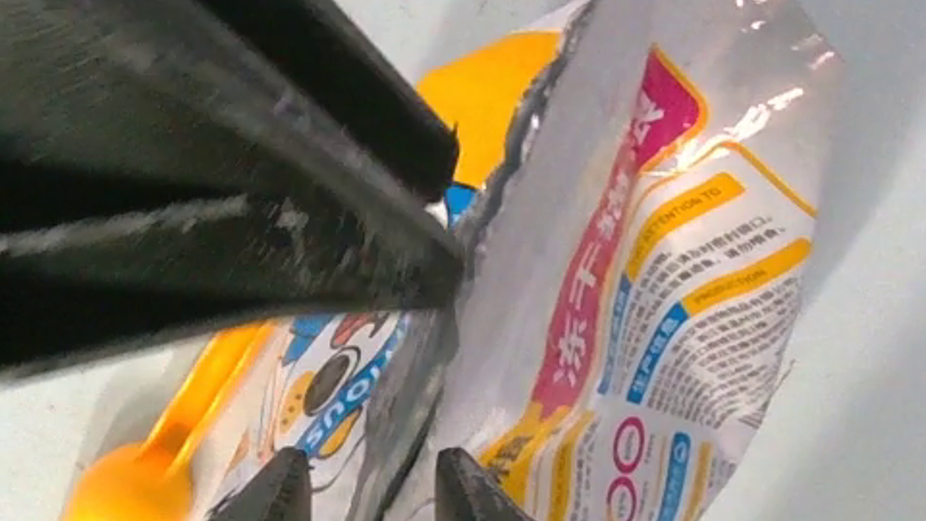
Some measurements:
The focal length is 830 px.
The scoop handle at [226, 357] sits 29.4 cm from the gripper's fingertips.
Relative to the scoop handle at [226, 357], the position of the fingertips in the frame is lower.
